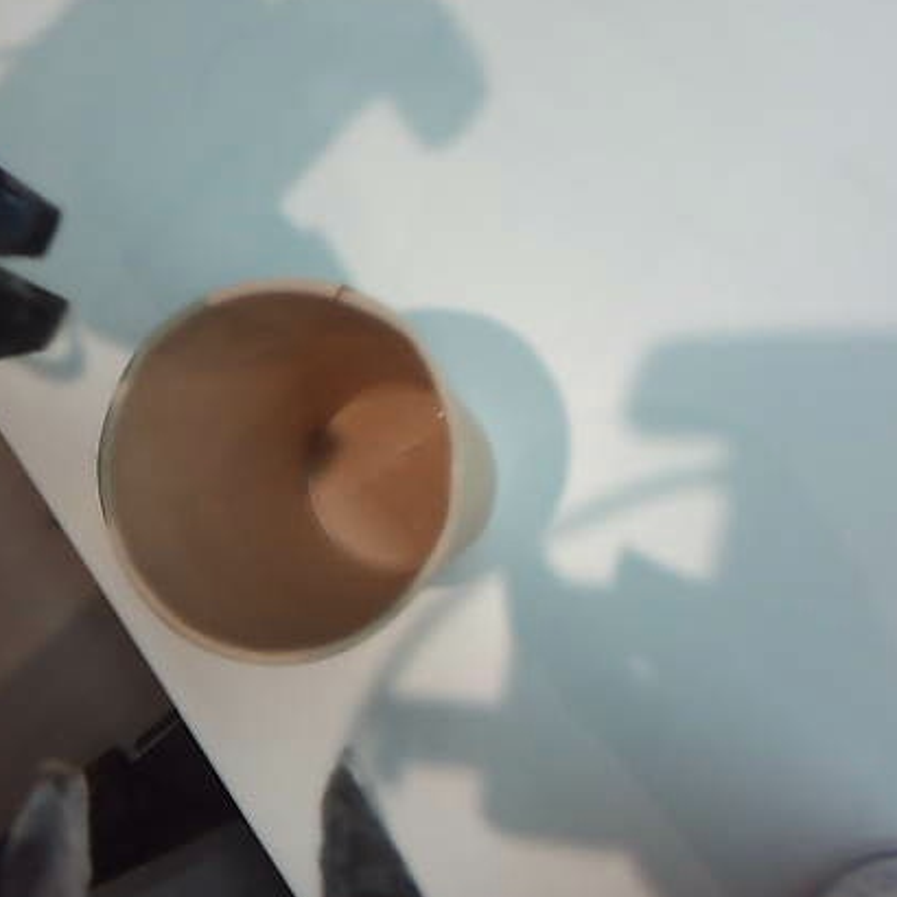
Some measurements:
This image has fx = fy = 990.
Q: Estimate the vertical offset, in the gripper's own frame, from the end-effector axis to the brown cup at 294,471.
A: Down: 3.4 inches
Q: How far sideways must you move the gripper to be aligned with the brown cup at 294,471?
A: Right: 0.1 inches
